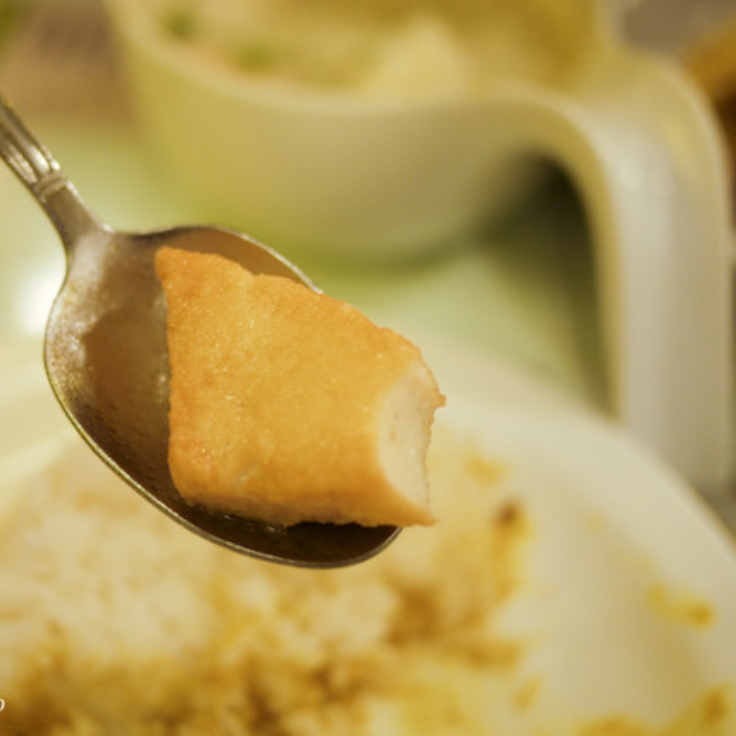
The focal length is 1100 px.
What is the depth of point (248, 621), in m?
0.17
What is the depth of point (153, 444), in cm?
14.5
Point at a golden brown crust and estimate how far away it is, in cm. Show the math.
Pixel: (277, 396)
Edges: (160, 251), (380, 523)
Size in the image = sqrt((380 - 160)^2 + (523 - 251)^2) = 350 px
True size: about 4.2 cm
Depth = focal length * true size / size in the image = 1100 * 4.2 / 350 = 13.2 cm
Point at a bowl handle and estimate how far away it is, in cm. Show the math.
Pixel: (657, 253)
Edges: (616, 47), (709, 490)
Size in the image = sqrt((709 - 616)^2 + (490 - 47)^2) = 453 px
True size: about 8.7 cm
Depth = focal length * true size / size in the image = 1100 * 8.7 / 453 = 21.1 cm
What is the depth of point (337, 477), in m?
0.12
